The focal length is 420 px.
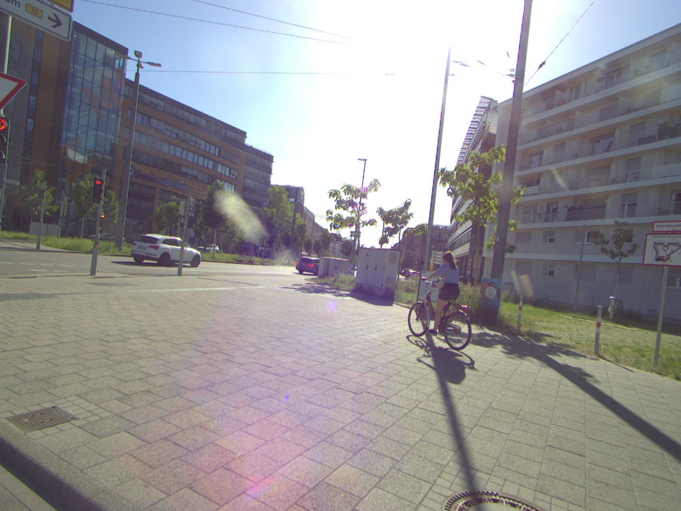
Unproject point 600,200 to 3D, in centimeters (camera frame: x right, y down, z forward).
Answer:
(2301, -466, 3767)

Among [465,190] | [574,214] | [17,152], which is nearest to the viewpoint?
[465,190]

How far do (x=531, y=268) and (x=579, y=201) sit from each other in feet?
26.1

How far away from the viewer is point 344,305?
41.0ft

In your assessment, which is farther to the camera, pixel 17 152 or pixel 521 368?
pixel 17 152

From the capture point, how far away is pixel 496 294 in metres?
11.9

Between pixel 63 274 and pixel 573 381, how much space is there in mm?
15094

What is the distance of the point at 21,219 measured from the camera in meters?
58.7

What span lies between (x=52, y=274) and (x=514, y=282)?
1683 inches

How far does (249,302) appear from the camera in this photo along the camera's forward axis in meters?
11.1

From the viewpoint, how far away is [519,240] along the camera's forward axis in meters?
45.2

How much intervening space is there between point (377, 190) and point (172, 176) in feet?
212

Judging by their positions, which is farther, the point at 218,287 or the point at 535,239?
the point at 535,239

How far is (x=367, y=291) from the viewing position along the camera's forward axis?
17.4 m

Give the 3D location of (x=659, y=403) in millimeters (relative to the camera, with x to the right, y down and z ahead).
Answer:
(4033, 1812, 5340)

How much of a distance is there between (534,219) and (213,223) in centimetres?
3112

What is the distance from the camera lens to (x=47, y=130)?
6061cm

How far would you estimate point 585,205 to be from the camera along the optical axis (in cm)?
3893

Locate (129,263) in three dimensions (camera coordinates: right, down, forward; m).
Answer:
(-11.25, 0.42, 22.17)

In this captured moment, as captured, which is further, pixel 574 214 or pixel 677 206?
pixel 574 214

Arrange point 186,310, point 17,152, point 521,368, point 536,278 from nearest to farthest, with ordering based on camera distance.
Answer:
1. point 521,368
2. point 186,310
3. point 536,278
4. point 17,152

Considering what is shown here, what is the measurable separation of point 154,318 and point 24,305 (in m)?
2.37

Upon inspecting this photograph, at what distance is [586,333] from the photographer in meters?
12.5
